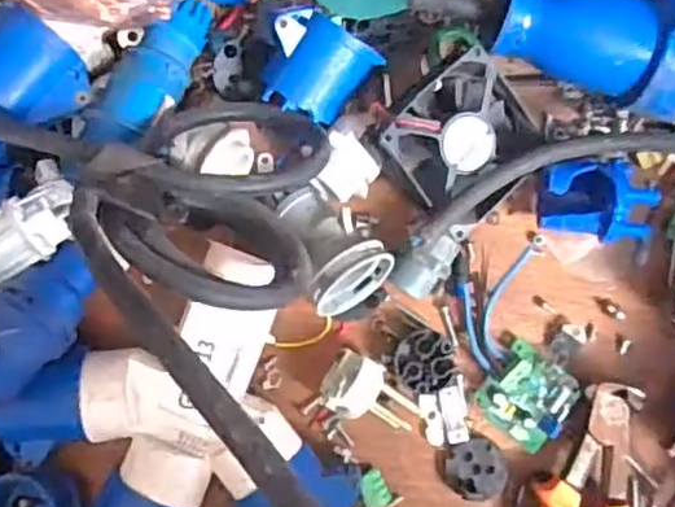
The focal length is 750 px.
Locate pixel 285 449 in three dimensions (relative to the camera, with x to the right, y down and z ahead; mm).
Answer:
(-29, 106, 414)

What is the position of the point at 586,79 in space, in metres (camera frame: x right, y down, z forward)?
(0.134, -0.094, 0.409)

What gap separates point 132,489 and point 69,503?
0.046 metres

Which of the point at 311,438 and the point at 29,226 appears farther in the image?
the point at 311,438

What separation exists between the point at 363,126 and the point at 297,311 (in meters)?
0.124

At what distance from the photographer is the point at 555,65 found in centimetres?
40.9

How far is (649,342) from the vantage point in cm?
46.0

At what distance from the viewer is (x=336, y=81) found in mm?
424

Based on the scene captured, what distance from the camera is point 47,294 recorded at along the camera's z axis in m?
0.386

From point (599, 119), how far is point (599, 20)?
0.278 feet

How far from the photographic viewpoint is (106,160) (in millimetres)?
349

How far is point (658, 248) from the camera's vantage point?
459 millimetres

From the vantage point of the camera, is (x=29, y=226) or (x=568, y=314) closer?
(x=29, y=226)

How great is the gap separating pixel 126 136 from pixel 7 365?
0.133 meters

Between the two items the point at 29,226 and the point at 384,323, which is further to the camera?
the point at 384,323

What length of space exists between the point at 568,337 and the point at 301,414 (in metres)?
0.166

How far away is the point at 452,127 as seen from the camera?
16.53 inches

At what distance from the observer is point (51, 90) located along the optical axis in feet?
1.325

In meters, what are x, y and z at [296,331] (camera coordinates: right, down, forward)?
(-0.026, 0.048, 0.469)

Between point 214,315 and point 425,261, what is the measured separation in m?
0.123

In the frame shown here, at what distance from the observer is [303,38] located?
0.414 m
